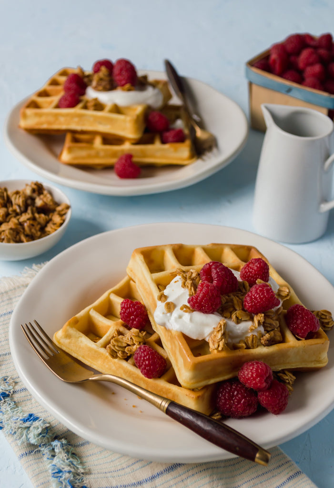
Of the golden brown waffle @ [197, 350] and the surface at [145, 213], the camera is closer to the golden brown waffle @ [197, 350].
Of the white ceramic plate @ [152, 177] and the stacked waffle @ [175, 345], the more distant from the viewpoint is the white ceramic plate.
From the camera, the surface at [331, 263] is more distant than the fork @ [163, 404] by 187 mm.
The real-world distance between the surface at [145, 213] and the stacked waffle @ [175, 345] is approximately 242 mm.
